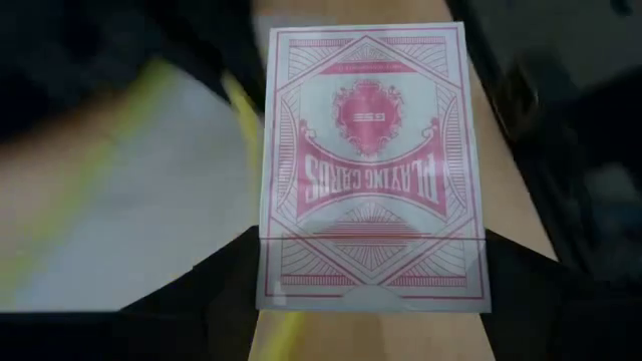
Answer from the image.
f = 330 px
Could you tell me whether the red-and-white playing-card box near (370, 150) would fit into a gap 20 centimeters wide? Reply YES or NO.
YES
